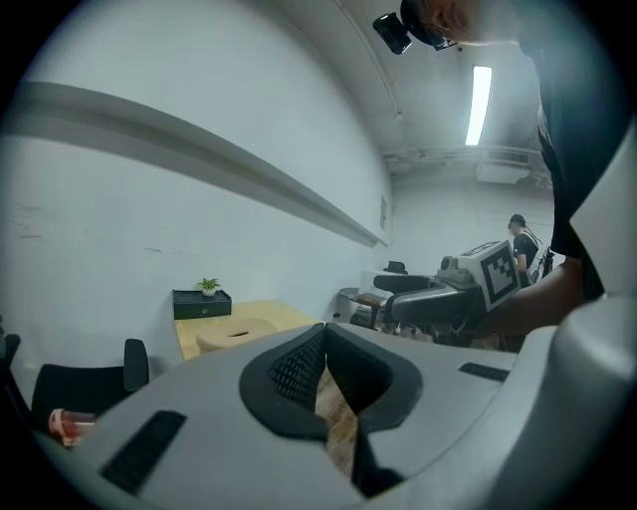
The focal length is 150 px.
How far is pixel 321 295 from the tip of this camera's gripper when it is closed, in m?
1.374

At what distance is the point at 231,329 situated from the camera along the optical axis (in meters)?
0.338

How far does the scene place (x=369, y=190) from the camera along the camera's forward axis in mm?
1884

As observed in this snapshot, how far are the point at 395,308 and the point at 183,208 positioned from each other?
2.680ft

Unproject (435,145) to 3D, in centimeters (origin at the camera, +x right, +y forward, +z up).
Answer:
(195.0, 185.9, 184.0)

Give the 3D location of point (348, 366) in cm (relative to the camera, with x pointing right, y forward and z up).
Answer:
(1.7, 7.8, -6.8)

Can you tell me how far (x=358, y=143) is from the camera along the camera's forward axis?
5.133 ft

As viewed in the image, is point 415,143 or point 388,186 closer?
point 415,143

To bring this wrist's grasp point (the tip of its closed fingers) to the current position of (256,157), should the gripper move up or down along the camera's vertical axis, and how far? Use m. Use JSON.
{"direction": "up", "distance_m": 0.517}

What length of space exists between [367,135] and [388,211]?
1489 mm

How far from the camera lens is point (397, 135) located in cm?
192.7

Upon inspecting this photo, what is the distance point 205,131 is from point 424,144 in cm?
306.0

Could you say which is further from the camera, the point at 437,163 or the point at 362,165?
the point at 437,163

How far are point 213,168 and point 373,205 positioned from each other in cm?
197.3

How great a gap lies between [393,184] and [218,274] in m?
3.703

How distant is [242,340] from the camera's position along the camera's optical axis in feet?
0.985

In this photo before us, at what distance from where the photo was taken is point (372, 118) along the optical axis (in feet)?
5.537

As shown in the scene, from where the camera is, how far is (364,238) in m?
2.223

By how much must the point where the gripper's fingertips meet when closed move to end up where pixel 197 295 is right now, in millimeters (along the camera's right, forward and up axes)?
(-556, 436, -132)

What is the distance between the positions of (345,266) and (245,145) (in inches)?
60.78

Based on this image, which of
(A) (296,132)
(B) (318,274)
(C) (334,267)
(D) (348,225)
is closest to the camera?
(A) (296,132)

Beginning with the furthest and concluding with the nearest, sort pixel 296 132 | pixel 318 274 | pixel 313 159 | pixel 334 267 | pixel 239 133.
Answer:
pixel 334 267 > pixel 318 274 > pixel 313 159 > pixel 296 132 > pixel 239 133

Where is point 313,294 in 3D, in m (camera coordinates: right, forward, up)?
(-0.072, 1.324, -0.367)

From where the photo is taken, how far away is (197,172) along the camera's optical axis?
0.532 m

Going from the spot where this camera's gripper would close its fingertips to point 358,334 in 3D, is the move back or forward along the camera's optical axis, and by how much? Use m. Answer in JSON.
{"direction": "back", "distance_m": 0.022}

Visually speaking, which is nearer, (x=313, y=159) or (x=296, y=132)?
(x=296, y=132)

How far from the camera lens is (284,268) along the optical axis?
1033 millimetres
